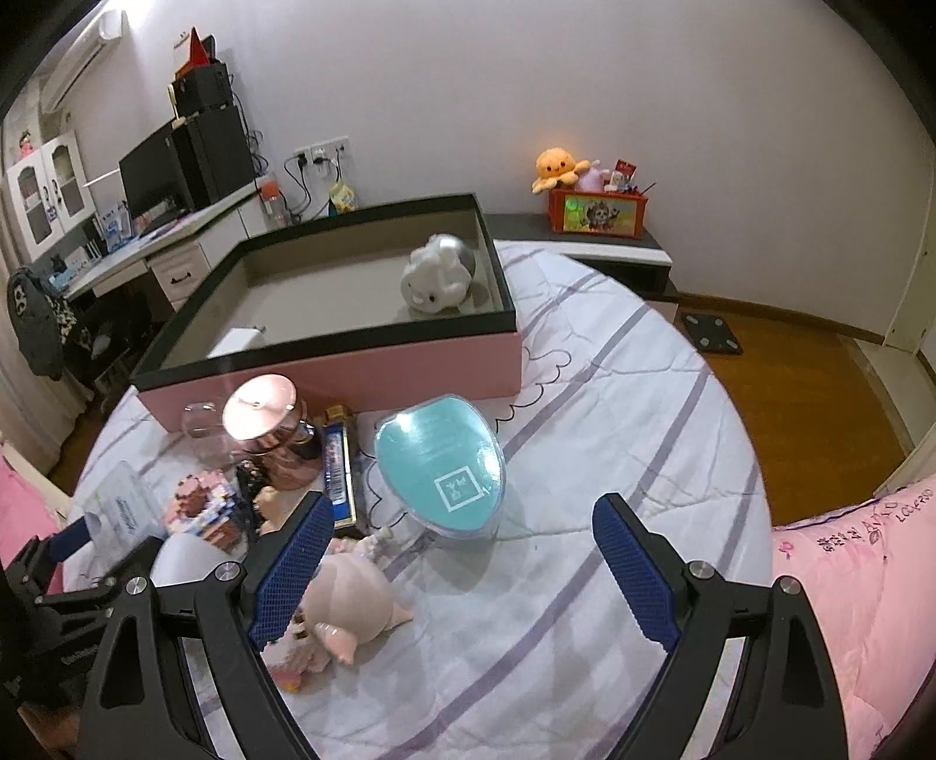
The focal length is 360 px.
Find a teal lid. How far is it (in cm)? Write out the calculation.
Position in the image: (440, 458)
Opposite edges: (397, 493), (499, 446)
Apparent size = sqrt((499 - 397)^2 + (493 - 446)^2) = 112 px
Physical size ≈ 4.7 cm
Distance = focal length * physical size / apparent size = 360 * 4.7 / 112 = 15.1 cm
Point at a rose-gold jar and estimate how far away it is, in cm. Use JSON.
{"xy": [264, 415], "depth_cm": 16.0}
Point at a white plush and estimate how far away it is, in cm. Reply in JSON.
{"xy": [440, 270], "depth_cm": 23.9}
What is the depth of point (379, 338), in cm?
17.9
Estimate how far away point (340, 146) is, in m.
1.064
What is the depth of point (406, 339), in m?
0.181
